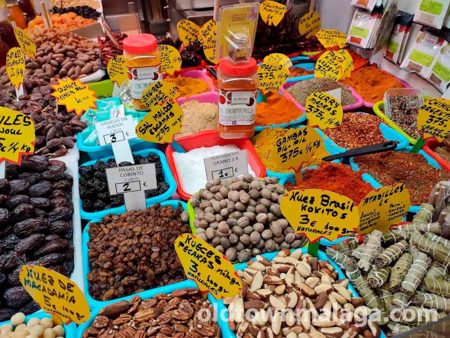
depth reading for the blue plastic basket at (88,267):
94 cm
the pink plastic tray at (303,108) range from camera:
135 cm
pixel (284,101) depth:
137 cm
the red plastic tray at (211,142) depth from viewpoint:
126 cm
the jar with red lid at (237,98) distance from lens:
112 cm
